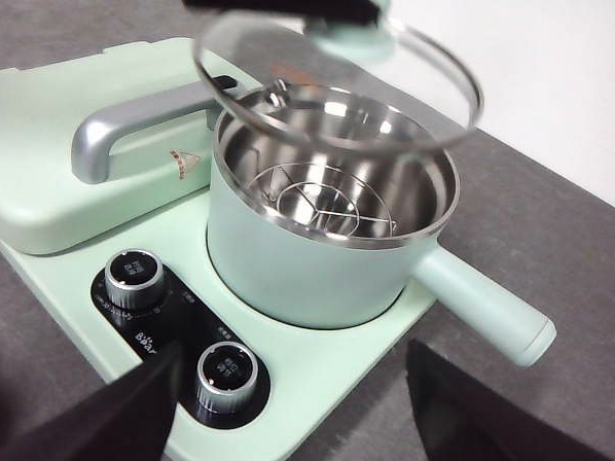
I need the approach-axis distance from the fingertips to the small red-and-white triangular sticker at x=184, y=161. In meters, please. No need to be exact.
0.23 meters

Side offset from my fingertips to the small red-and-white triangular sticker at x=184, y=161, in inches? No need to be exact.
3 inches left

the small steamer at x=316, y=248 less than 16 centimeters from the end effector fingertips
Yes

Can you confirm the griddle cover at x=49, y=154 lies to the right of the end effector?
No

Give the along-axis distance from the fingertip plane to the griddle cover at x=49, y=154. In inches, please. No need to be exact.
8 inches

